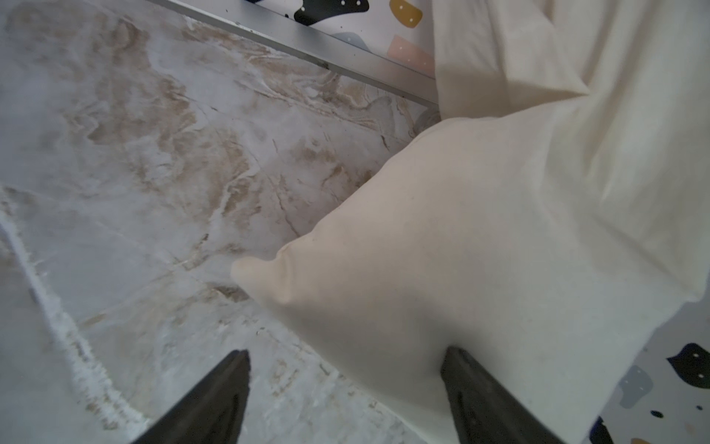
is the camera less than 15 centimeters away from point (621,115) Yes
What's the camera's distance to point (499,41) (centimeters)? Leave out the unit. 11.3
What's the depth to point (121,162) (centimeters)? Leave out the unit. 12.6
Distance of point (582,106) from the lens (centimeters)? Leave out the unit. 10.1
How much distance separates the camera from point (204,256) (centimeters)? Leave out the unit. 13.4
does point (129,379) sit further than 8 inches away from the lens No
